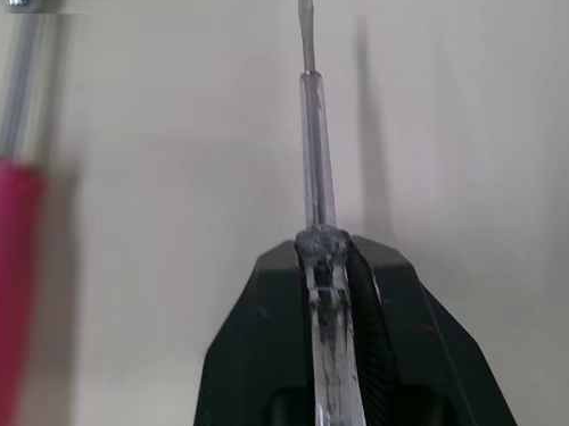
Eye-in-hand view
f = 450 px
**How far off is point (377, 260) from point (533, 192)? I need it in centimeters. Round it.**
Close to 7 cm.

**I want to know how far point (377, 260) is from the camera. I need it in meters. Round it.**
The depth is 0.08 m.

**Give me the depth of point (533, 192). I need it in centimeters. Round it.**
Maybe 12 cm.

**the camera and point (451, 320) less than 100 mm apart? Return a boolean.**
true

